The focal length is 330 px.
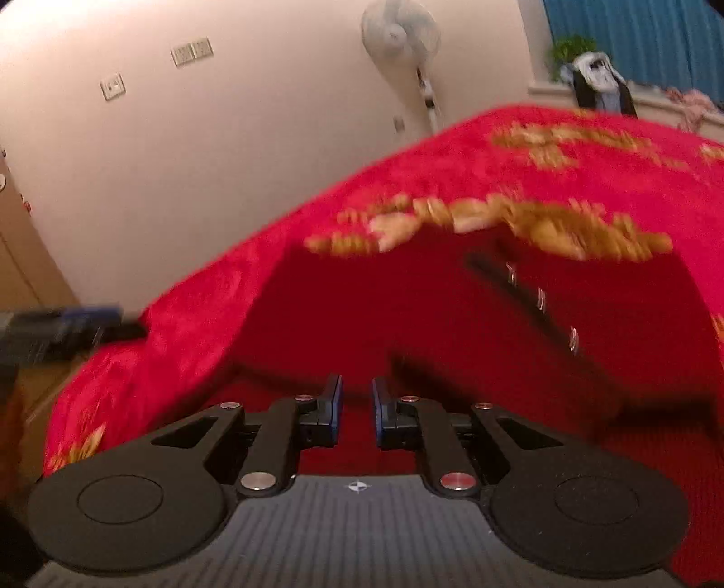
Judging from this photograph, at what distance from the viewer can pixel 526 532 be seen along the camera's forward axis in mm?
40

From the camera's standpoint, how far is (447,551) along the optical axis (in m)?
0.040

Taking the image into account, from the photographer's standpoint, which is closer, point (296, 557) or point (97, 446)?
point (296, 557)

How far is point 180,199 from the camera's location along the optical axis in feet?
3.928

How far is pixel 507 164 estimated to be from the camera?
1.981ft

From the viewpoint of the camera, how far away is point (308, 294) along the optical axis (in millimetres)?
358

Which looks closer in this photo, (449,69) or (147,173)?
(147,173)

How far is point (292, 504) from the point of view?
5.1cm

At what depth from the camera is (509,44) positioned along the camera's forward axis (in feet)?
4.181

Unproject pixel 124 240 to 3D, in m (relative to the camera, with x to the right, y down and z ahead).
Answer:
(-0.911, -0.244, 1.082)

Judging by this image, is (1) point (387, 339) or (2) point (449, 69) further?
(2) point (449, 69)

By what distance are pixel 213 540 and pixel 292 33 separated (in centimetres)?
180.1

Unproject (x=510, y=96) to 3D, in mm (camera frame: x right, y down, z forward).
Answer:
(848, -1146, 1490)

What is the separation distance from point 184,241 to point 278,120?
27.24 inches

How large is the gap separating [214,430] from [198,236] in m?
1.426

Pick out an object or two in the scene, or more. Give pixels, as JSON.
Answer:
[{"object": "dark button strip", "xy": [539, 303]}]

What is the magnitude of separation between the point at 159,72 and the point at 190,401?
1.329m

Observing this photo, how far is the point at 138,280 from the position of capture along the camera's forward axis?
117.3 centimetres
